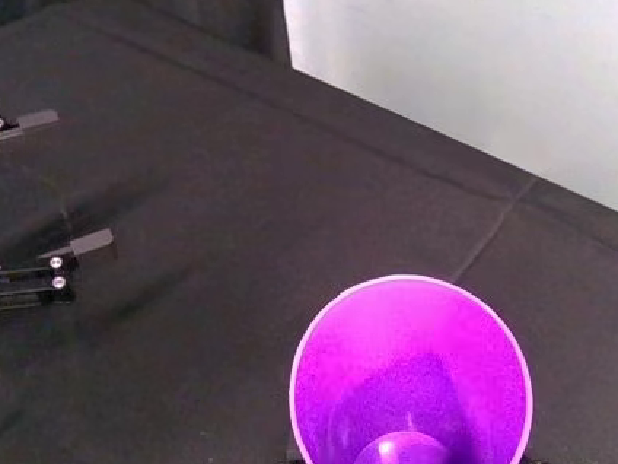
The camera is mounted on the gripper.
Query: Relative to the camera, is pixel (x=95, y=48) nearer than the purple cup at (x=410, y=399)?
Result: no
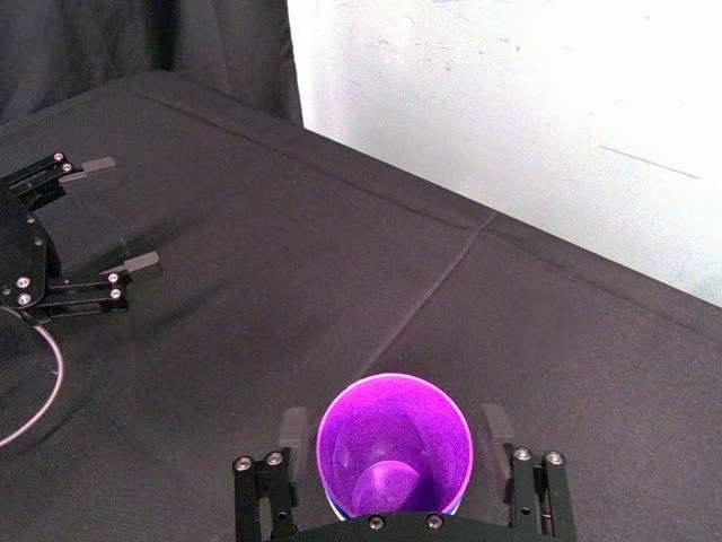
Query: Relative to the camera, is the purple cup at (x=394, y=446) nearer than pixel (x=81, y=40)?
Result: yes
